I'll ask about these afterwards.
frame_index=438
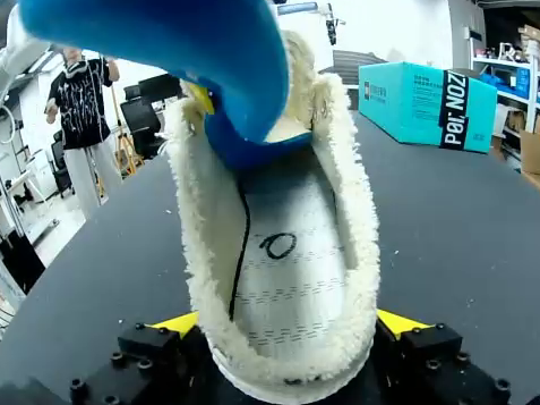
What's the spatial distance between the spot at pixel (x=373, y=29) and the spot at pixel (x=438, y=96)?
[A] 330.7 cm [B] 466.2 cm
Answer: [A] 330.7 cm
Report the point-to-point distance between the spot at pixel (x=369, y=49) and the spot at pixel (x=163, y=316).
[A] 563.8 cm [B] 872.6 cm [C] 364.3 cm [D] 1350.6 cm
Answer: [C] 364.3 cm
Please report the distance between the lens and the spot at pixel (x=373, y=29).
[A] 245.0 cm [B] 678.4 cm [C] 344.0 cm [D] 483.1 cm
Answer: [A] 245.0 cm
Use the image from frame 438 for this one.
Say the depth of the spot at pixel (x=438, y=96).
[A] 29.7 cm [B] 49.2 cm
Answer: [A] 29.7 cm
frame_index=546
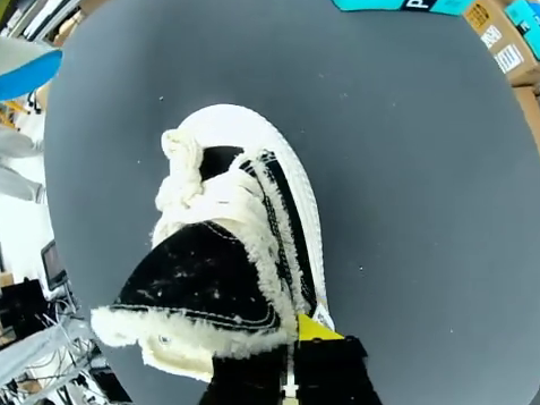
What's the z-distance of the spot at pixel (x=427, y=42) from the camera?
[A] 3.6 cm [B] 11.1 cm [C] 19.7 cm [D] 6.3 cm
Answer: [C] 19.7 cm
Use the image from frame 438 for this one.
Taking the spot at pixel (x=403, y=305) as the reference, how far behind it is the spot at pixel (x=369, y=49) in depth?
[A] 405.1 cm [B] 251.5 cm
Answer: [B] 251.5 cm
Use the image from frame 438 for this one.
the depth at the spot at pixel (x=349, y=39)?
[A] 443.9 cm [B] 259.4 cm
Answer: [B] 259.4 cm
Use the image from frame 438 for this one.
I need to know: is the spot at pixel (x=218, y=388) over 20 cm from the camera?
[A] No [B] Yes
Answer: [A] No
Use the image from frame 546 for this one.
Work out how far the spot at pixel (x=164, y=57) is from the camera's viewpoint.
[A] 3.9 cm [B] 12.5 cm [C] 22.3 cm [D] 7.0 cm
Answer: [C] 22.3 cm
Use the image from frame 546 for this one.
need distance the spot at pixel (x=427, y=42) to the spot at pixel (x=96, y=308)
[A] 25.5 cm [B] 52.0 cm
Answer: [B] 52.0 cm
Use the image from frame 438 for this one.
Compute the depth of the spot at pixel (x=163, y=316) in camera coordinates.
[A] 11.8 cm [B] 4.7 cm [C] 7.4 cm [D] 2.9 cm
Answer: [A] 11.8 cm
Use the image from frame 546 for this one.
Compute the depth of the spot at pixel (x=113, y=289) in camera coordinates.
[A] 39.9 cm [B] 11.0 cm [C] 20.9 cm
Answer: [C] 20.9 cm
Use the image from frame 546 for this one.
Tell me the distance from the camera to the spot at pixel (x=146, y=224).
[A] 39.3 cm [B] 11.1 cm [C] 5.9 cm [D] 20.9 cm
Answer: [D] 20.9 cm
